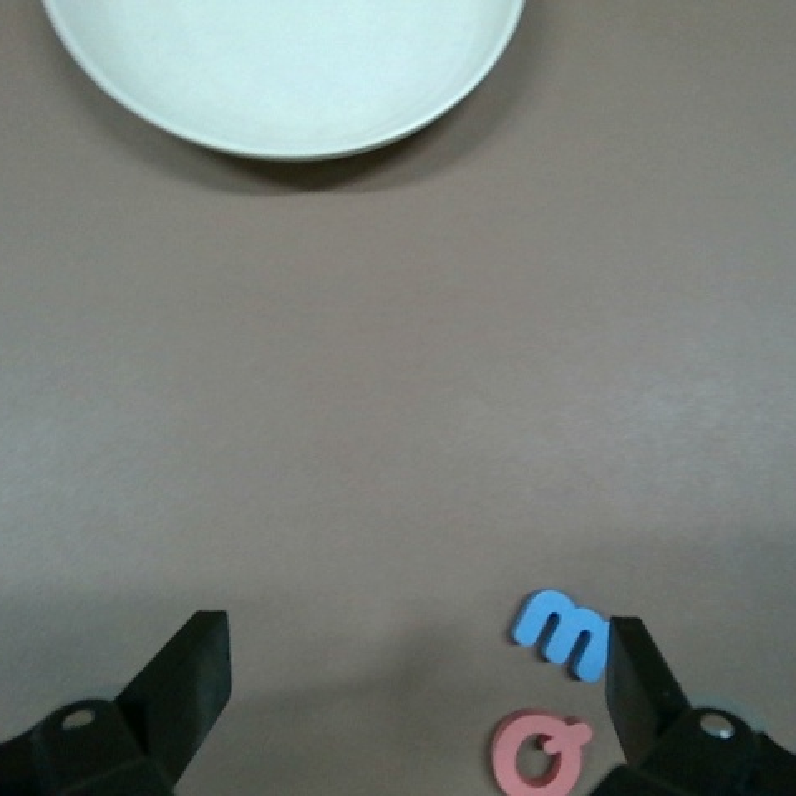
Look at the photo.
Q1. What is the projected distance from the fingertips to the cream-white plate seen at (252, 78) along the approach direction (mm)? Reply in plain English.
A1. 126 mm or so.

Q2. State the lateral offset of the cream-white plate with respect to the gripper tips. Answer in mm. Reply in plain English.
A2. Close to 78 mm to the left.

Q3. wrist view, how much up or down to line the jaws with the cream-white plate (mm)? Reply in plain English.
A3. Approximately 191 mm up.

